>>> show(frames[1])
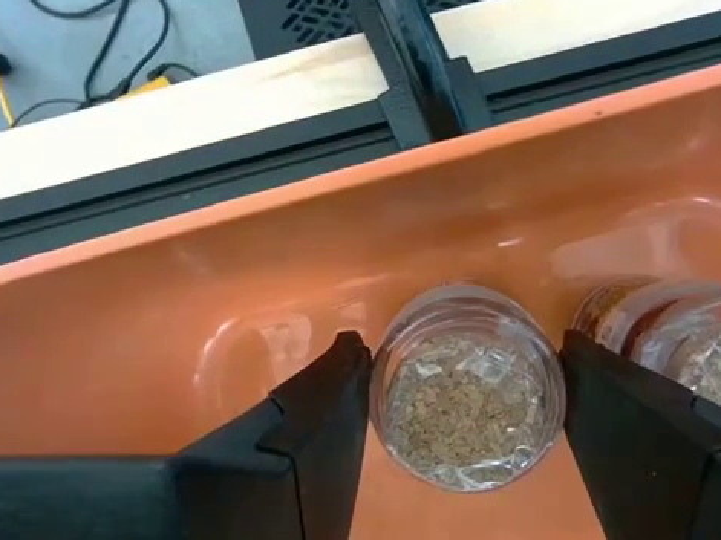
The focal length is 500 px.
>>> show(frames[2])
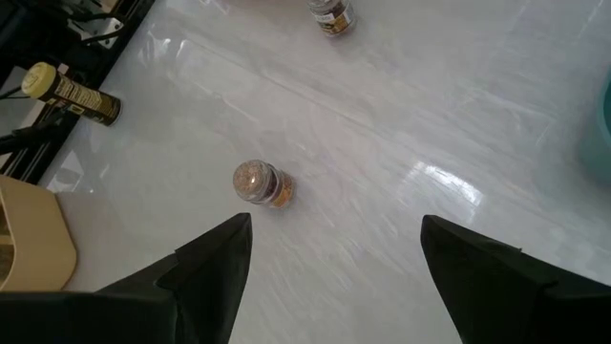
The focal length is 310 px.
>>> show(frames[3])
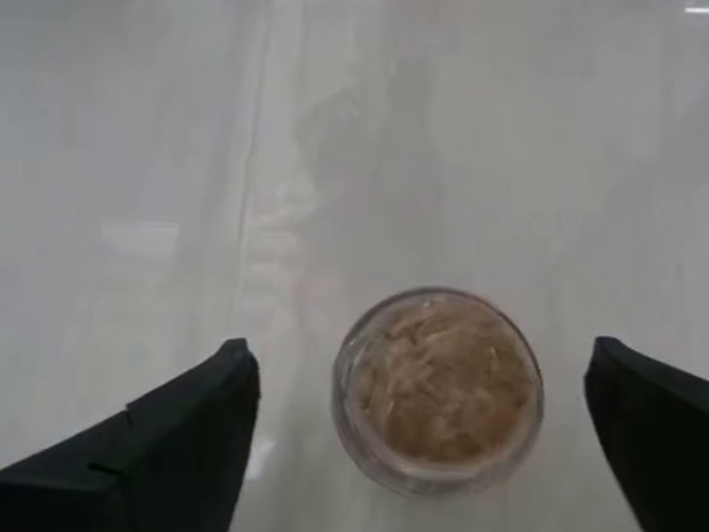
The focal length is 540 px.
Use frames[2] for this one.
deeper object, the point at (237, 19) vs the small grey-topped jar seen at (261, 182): the point at (237, 19)
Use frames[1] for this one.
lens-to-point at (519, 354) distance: 9 cm
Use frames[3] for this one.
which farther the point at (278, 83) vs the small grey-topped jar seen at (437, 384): the point at (278, 83)
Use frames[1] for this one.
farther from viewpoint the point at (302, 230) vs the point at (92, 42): the point at (92, 42)
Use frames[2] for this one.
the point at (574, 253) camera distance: 21 cm
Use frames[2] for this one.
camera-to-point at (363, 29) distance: 33 cm
